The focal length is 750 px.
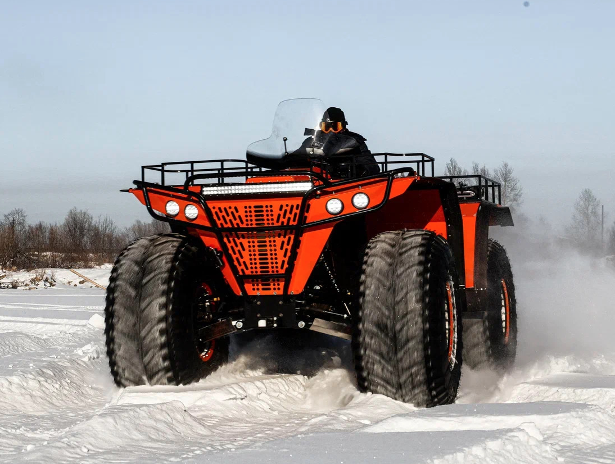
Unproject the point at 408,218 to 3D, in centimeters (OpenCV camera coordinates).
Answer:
(89, -12, 654)

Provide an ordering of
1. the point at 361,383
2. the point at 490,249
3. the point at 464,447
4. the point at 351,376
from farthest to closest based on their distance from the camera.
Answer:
the point at 490,249 > the point at 351,376 > the point at 361,383 > the point at 464,447

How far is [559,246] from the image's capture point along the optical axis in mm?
36938

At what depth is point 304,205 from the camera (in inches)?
211

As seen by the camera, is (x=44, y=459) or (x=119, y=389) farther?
(x=119, y=389)

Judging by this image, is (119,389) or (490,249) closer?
(119,389)

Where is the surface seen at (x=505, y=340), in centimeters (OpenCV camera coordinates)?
(203, 112, 769)

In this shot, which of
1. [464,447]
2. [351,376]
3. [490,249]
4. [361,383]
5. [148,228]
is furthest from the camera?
[148,228]

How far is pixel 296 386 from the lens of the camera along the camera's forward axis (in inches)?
227

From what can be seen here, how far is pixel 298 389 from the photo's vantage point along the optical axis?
575 cm

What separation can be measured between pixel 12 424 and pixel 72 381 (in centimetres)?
155

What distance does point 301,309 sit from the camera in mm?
5555

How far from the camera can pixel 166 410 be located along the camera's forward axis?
4.39 metres

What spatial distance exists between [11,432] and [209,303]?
207cm

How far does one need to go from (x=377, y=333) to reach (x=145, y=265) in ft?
5.87

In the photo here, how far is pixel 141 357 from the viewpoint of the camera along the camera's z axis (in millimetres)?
5324

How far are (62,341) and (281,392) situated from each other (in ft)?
13.2

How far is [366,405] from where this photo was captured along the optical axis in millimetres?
4777

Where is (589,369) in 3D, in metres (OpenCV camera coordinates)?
(2.85, 1.39, 7.57)

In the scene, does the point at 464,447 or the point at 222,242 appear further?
the point at 222,242

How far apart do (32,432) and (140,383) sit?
1194mm

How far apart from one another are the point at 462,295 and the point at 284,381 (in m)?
1.92

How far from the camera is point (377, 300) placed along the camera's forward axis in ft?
16.4
